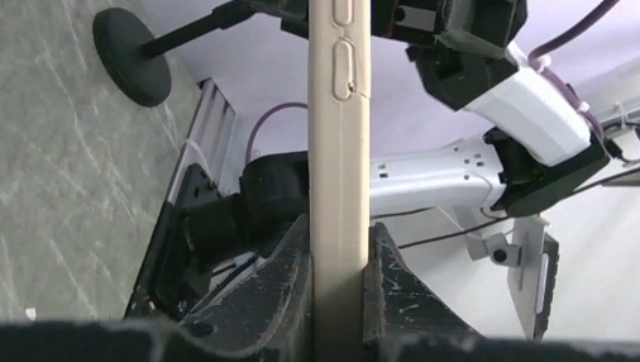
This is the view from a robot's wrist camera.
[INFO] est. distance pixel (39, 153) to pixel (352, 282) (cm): 40.3
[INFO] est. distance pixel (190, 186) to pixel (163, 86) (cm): 11.6
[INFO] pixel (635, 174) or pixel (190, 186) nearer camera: pixel (190, 186)
